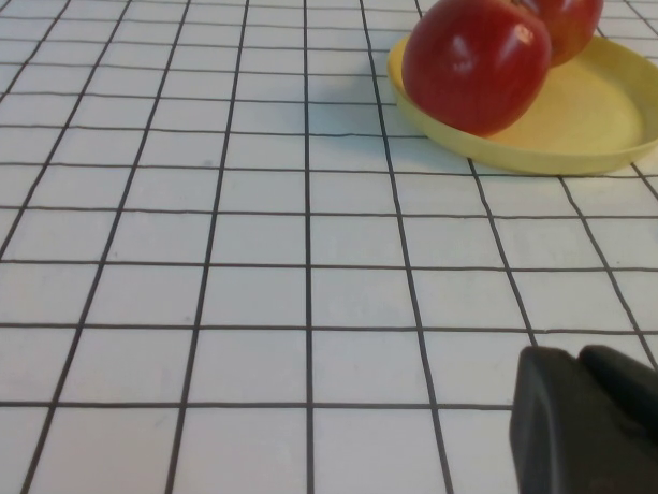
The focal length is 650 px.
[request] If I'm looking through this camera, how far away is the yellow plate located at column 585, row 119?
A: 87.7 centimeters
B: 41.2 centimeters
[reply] B: 41.2 centimeters
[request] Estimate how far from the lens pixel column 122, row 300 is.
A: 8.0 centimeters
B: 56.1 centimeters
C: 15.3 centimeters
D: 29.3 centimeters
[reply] D: 29.3 centimeters
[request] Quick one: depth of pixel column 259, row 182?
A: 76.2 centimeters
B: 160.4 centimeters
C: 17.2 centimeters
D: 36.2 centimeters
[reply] D: 36.2 centimeters
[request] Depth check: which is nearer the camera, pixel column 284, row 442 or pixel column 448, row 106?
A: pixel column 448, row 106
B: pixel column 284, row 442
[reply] B: pixel column 284, row 442
